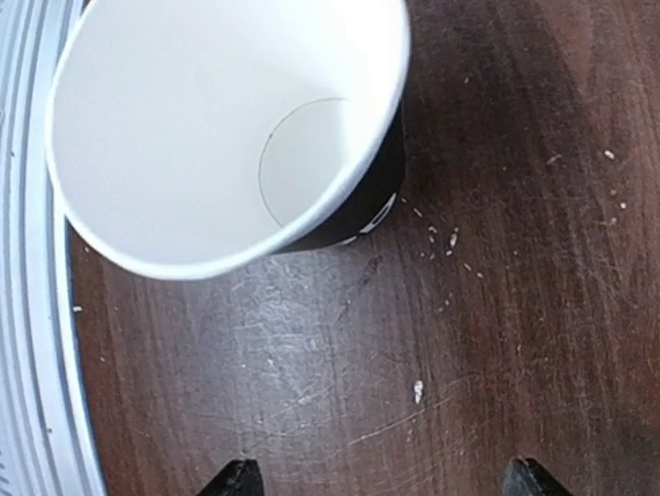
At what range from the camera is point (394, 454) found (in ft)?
0.579

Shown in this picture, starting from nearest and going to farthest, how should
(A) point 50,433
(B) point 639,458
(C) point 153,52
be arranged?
1. (C) point 153,52
2. (B) point 639,458
3. (A) point 50,433

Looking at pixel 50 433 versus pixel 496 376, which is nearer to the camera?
pixel 496 376

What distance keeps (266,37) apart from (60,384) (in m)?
0.221

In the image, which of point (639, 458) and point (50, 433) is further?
point (50, 433)

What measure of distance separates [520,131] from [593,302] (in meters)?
0.075

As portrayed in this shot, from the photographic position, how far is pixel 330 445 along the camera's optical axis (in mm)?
184

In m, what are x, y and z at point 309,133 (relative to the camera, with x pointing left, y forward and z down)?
(0.009, 0.185, -0.047)

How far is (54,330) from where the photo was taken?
231 mm

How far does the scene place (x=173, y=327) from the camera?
20.8 centimetres

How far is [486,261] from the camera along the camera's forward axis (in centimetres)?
17.1

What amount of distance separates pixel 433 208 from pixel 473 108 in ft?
0.148

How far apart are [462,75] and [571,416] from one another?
0.149 metres

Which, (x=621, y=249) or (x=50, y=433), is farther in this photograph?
(x=50, y=433)

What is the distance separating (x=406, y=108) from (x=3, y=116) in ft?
0.900

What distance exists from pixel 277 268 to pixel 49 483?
21.6cm

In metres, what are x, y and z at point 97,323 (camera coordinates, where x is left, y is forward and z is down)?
(0.124, 0.221, 0.040)

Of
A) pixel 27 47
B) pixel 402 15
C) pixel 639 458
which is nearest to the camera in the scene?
pixel 402 15

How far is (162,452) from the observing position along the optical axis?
0.680 feet

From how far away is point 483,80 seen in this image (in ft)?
0.574

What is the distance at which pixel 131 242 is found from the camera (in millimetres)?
92

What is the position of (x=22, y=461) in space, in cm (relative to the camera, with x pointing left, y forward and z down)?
(20.9, 23.7, 14.0)

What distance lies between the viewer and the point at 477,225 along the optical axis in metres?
0.173
